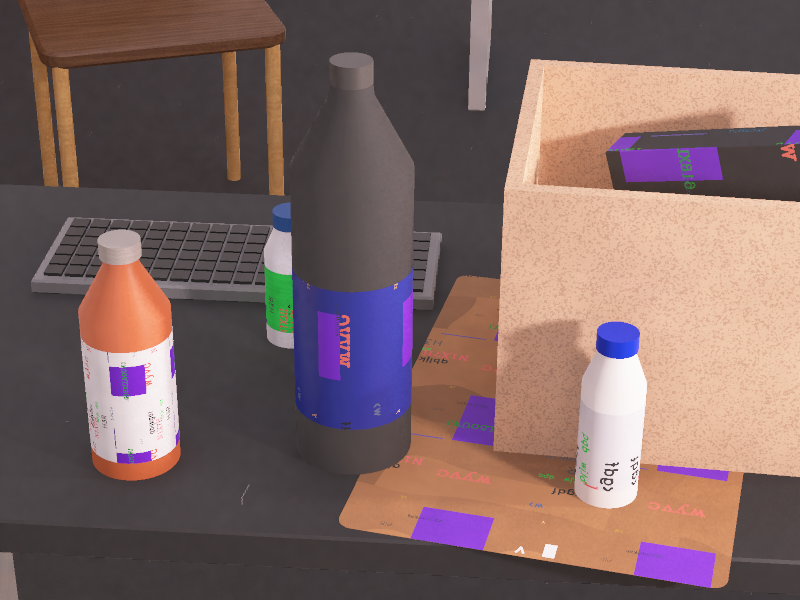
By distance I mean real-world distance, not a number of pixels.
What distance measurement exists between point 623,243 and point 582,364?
10.4cm

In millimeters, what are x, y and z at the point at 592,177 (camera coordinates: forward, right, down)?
(1431, 164, -105)

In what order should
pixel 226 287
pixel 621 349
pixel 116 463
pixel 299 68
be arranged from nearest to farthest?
pixel 621 349 < pixel 116 463 < pixel 226 287 < pixel 299 68

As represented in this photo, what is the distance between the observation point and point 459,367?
1.389 metres

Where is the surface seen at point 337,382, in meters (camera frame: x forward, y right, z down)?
(1.214, -0.045, 0.060)

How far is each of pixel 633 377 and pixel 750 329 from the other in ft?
0.320

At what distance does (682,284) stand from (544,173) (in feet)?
0.901

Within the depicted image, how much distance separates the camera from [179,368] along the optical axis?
1384 mm

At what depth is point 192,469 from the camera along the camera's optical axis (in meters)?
1.256

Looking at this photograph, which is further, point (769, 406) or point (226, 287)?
point (226, 287)

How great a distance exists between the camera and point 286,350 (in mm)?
1411

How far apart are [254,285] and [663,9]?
3237mm

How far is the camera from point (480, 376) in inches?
54.19

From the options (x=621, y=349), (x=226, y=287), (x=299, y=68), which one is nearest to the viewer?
(x=621, y=349)

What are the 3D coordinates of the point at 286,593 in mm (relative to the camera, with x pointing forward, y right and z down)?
(2333, -158, 409)

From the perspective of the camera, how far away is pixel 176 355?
4.601ft

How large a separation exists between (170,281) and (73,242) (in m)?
0.120

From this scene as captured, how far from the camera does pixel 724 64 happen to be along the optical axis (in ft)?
13.625

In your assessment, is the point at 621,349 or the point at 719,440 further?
the point at 719,440

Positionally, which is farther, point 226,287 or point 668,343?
point 226,287

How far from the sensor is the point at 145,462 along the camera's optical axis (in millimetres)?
1238

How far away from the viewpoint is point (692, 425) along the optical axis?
1245 millimetres

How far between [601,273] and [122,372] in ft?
1.146
